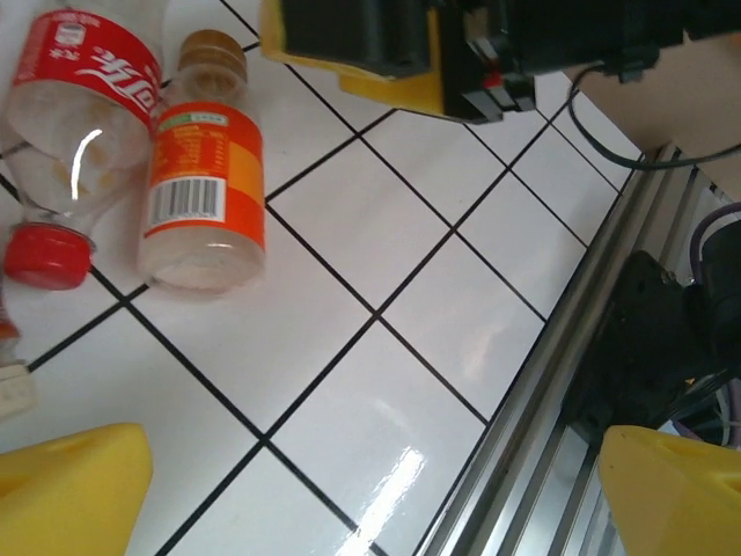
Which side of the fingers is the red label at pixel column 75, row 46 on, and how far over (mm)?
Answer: Left 135 millimeters.
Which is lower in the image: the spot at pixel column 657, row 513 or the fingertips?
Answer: The spot at pixel column 657, row 513.
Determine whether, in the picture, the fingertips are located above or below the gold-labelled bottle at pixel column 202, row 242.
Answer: Below.
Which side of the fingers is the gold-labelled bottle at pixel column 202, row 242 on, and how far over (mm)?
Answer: Left 75 millimeters.
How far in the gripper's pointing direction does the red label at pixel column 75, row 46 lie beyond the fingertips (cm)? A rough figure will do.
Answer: 16 centimeters.
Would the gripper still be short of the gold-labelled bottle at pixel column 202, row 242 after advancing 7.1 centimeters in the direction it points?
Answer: Yes.
